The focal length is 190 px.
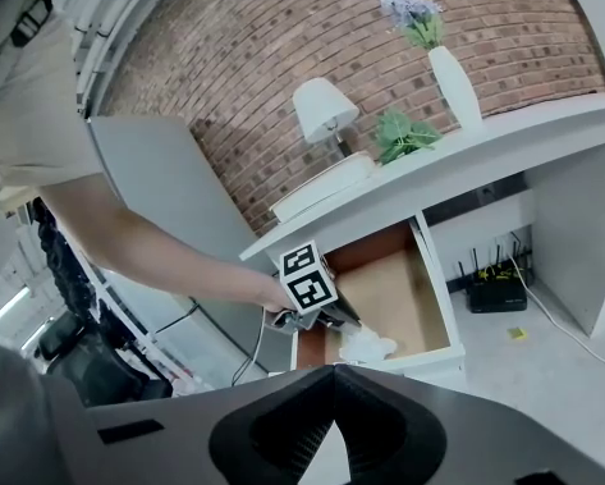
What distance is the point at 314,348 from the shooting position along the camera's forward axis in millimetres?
393

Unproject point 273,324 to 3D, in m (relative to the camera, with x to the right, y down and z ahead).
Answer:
(-0.054, 0.139, 0.318)

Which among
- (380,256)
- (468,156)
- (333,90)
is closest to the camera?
(468,156)

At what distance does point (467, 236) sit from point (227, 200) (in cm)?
113.1

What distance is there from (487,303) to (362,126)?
37.49 inches

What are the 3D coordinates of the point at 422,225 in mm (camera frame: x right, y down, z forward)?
(210, -34, 300)

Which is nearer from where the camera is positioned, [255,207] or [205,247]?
[205,247]

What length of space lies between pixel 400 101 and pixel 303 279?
830 mm

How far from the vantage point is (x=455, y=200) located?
23.72 inches

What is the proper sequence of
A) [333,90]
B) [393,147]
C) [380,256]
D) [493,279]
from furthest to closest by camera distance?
[493,279] > [333,90] > [380,256] > [393,147]

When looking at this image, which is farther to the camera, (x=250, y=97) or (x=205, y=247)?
(x=250, y=97)

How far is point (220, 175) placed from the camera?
3.446ft

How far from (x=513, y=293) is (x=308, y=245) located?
3.070 feet

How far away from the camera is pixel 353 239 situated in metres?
0.36

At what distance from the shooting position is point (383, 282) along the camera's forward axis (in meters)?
0.42

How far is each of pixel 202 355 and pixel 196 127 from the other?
3.743 feet

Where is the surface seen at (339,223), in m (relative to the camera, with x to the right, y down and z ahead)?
(0.067, -0.036, 0.348)

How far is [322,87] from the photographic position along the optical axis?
0.57 m

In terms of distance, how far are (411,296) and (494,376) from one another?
542 millimetres

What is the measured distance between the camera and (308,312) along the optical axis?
28.4 cm

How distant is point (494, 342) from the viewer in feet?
1.50

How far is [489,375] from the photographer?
1.245ft

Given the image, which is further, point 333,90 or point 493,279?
point 493,279
